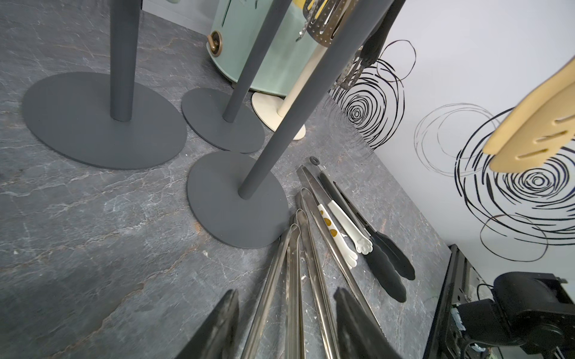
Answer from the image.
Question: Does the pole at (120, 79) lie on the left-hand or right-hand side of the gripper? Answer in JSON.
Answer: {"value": "left"}

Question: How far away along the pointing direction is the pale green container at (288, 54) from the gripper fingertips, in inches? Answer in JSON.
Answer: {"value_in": 15.8}

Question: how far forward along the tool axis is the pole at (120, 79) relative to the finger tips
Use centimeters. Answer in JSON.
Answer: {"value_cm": 15.6}

